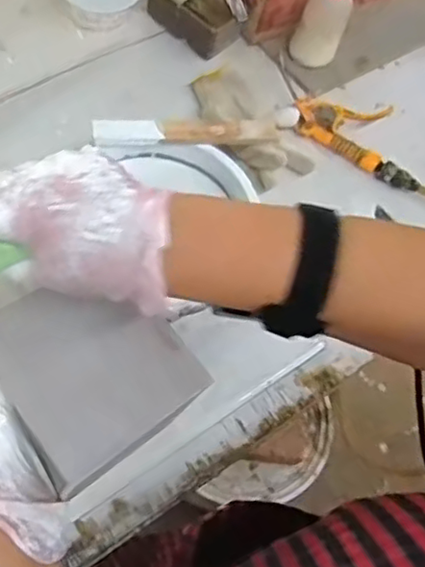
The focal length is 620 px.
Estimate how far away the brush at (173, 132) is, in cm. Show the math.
Opposite edges: (92, 132), (278, 132)
Physical size parallel to the image plane ≈ 20.2 cm
Size in pixels = 278 - 92 = 186 px
Distance = focal length × physical size / size in pixels = 620 × 20.2 / 186 = 67.3 cm
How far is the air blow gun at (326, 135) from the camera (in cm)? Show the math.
Opposite edges: (297, 121), (421, 187)
Physical size parallel to the image plane ≈ 17.8 cm
Size in pixels = √((421 - 297)² + (187 - 121)²) = 140 px
Distance = focal length × physical size / size in pixels = 620 × 17.8 / 140 = 78.8 cm
